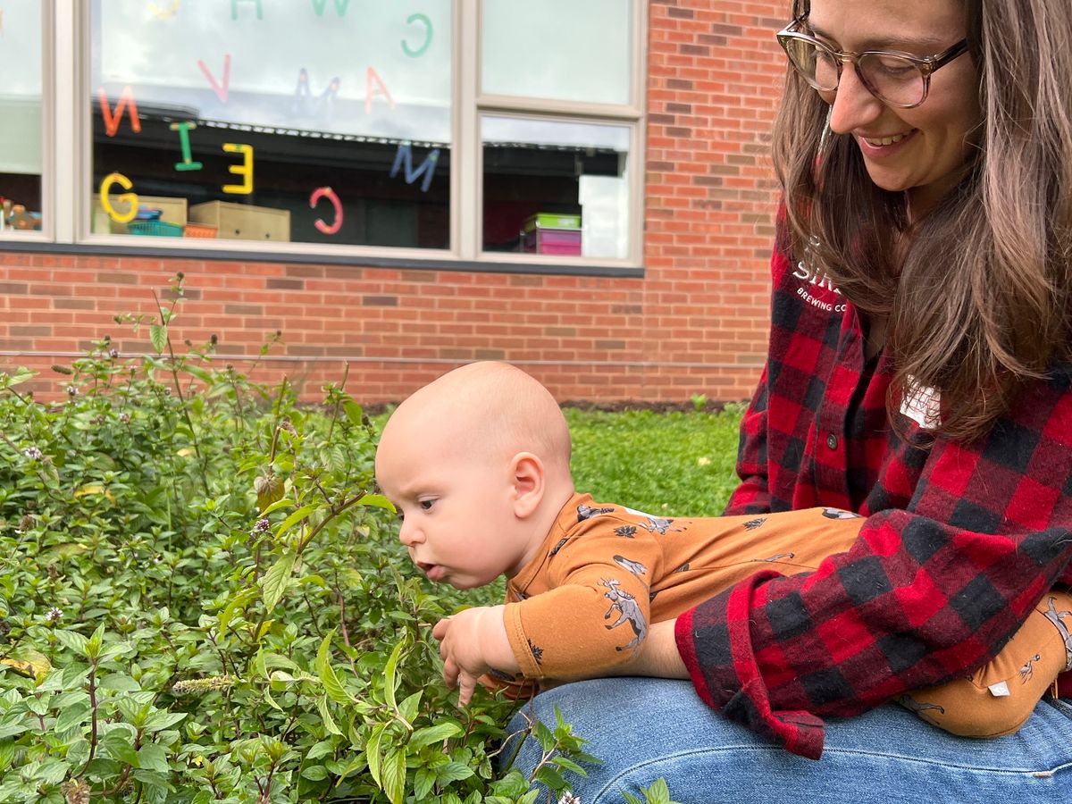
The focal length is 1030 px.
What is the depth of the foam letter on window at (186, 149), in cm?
657.4
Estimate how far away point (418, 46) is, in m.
6.805
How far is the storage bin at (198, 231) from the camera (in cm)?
658.6
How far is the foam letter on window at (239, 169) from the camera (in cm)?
667.6
